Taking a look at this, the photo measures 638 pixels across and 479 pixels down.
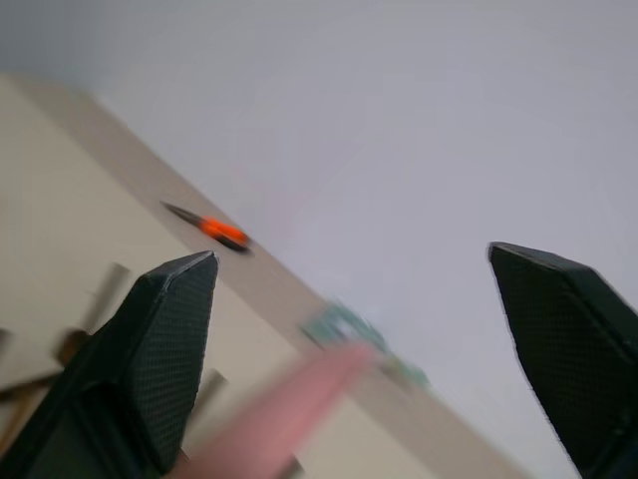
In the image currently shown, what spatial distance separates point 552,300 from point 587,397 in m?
0.017

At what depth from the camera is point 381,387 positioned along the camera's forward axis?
56.3 centimetres

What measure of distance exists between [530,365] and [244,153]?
67.6 cm

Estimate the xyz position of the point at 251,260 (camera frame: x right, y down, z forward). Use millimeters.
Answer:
(-106, 35, 673)

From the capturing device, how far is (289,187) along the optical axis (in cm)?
69.0

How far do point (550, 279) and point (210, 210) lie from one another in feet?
2.313

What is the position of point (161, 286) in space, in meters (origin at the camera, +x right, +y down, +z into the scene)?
(-0.028, 0.009, 0.072)

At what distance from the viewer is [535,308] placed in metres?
0.081

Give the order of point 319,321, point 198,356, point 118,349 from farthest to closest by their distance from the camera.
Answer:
point 319,321, point 198,356, point 118,349

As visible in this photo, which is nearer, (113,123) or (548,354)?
(548,354)

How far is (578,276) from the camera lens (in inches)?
2.83

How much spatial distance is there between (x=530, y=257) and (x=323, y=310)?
0.571 m

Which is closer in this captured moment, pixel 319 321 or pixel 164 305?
pixel 164 305

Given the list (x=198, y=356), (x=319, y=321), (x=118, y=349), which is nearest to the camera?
(x=118, y=349)

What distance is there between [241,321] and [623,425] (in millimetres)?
456

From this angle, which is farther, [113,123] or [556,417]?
[113,123]

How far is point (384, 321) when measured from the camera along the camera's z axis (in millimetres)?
663

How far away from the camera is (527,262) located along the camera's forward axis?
84 mm

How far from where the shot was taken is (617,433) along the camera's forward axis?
6.2 centimetres

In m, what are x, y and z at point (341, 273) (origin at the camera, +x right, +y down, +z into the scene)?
(0.047, 0.058, 0.679)

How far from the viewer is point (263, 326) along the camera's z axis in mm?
513

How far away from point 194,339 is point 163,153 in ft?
2.488

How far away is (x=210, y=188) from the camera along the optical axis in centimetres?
74.1
